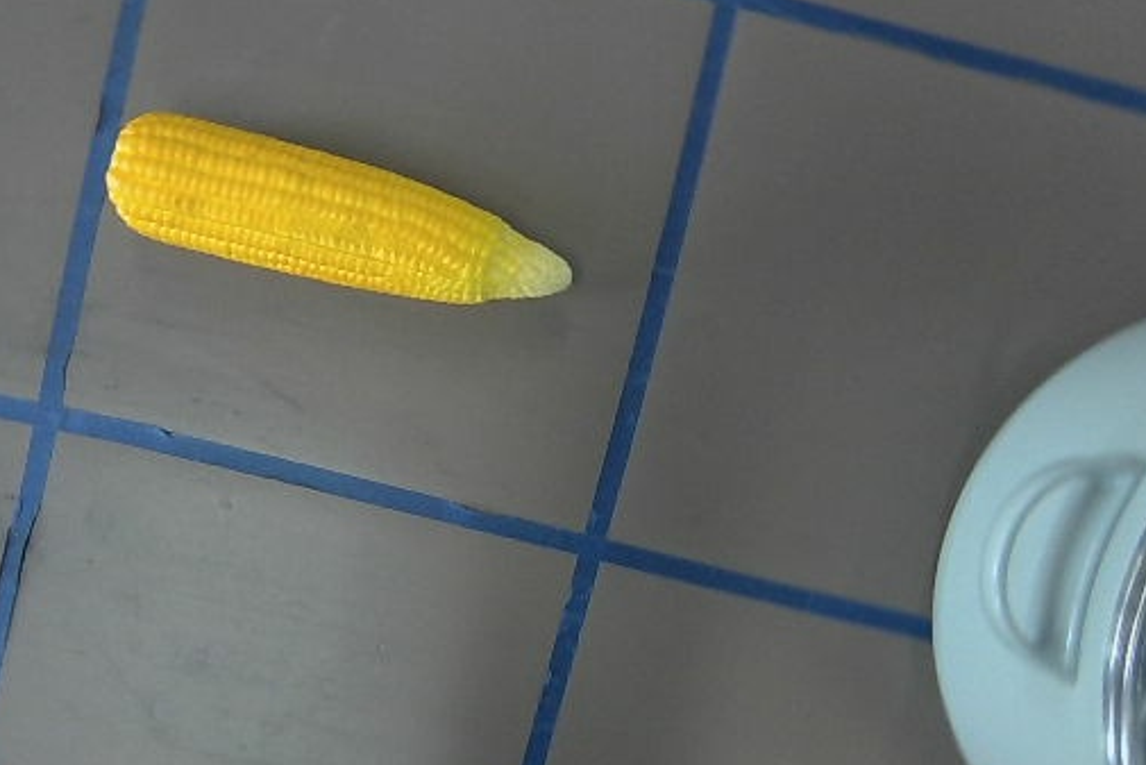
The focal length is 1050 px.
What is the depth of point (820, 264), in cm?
45.0
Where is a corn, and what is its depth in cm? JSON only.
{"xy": [198, 185], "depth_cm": 39.9}
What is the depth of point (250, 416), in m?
0.453
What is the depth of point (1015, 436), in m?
0.413
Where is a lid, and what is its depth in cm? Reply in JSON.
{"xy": [1140, 673], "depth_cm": 32.8}
